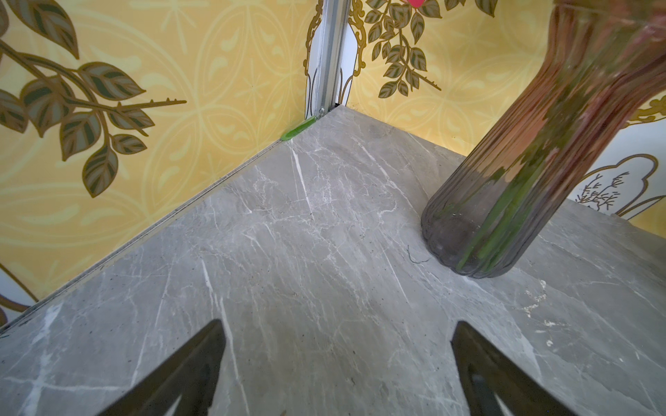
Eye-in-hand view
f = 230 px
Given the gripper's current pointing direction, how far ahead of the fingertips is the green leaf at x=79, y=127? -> ~12.6 cm
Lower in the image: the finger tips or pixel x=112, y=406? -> pixel x=112, y=406
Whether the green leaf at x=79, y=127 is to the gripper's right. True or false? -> false
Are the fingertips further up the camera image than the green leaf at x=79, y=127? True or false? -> false
